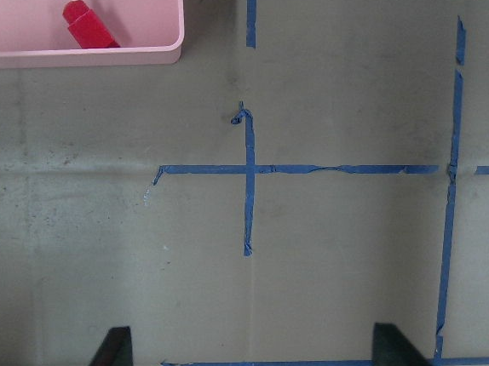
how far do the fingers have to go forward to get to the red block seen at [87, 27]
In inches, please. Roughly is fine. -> 10
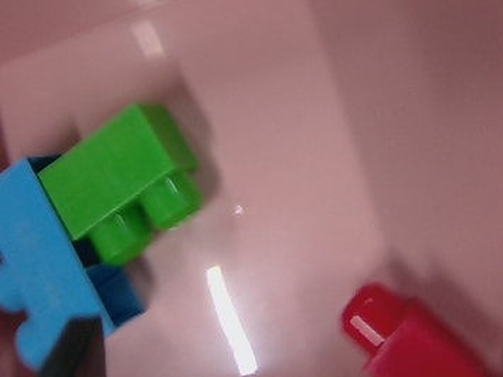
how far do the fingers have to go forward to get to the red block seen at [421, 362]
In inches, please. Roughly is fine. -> 4
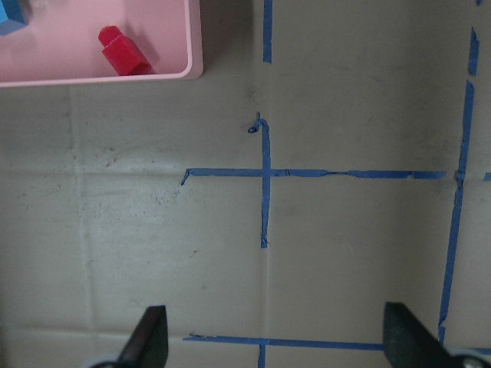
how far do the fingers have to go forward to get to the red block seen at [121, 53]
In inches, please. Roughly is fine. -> 11
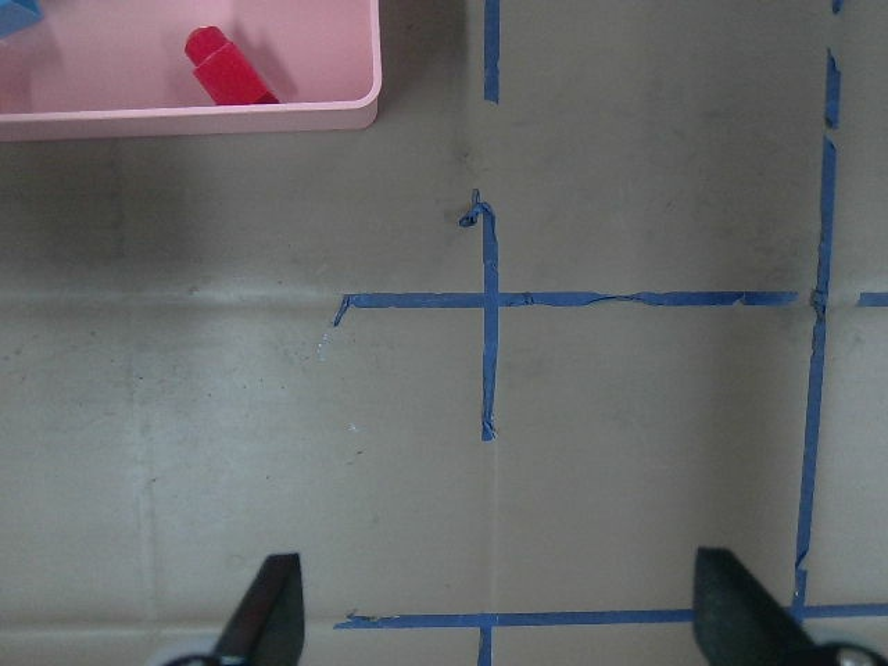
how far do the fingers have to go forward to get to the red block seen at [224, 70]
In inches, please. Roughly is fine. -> 10
